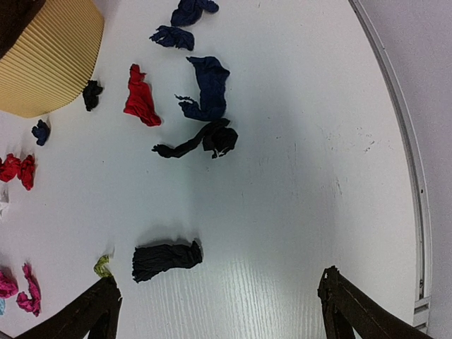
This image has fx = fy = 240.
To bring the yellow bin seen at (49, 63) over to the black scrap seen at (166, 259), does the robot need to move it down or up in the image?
down
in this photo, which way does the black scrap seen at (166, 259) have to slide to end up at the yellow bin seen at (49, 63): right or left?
left
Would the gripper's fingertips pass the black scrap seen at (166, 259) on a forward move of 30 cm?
Yes.
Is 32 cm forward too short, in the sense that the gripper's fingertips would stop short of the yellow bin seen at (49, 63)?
No.
